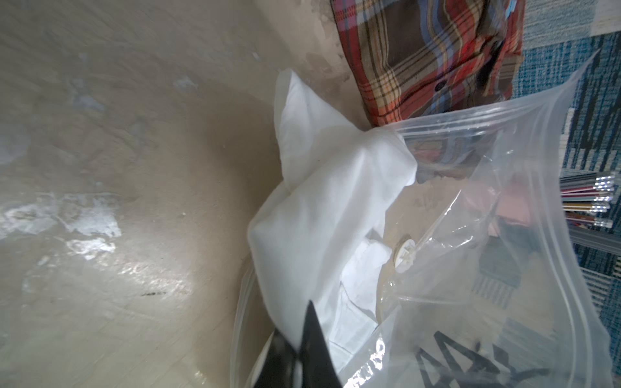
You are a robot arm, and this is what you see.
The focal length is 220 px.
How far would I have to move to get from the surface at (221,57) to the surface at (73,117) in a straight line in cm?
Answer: Around 8.3 centimetres.
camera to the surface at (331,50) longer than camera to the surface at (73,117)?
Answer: Yep.
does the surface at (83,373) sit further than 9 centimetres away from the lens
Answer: Yep.
